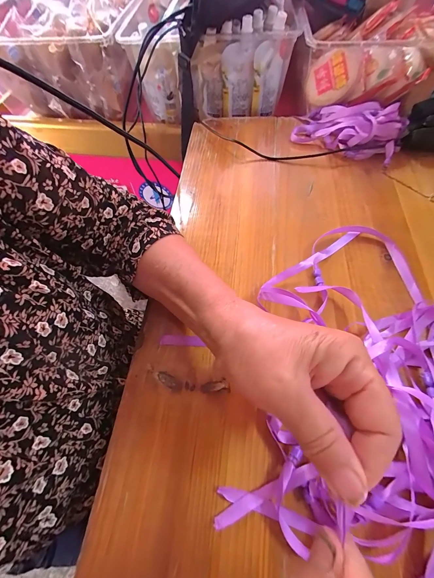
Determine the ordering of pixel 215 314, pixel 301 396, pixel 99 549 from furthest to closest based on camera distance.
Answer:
pixel 99 549 > pixel 215 314 > pixel 301 396

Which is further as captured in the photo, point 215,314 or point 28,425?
point 28,425

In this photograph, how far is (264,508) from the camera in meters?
0.19

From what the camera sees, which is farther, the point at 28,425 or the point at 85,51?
the point at 85,51

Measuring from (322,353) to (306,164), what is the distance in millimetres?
349

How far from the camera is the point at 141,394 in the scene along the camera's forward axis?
0.24 metres

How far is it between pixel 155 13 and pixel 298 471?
30.31 inches

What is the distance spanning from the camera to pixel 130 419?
231mm

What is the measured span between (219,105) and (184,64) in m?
0.10

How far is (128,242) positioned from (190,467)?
20.7 cm

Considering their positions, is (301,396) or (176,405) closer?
(301,396)

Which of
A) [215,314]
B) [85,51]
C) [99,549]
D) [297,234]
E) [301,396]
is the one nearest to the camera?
[301,396]

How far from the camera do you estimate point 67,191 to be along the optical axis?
216 mm

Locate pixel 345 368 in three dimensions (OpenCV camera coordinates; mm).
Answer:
(66, 41, 130)

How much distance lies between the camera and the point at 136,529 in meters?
0.19

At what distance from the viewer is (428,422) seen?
205 mm

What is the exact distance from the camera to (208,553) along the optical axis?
0.601ft

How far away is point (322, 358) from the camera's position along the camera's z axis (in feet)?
0.43

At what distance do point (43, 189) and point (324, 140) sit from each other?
401 mm

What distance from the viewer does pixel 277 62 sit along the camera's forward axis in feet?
1.45

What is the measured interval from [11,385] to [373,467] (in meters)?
0.22

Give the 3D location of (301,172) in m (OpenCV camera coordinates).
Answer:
(0.127, -0.175, 0.381)

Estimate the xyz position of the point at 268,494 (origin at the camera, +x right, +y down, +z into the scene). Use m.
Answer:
(0.039, 0.156, 0.192)
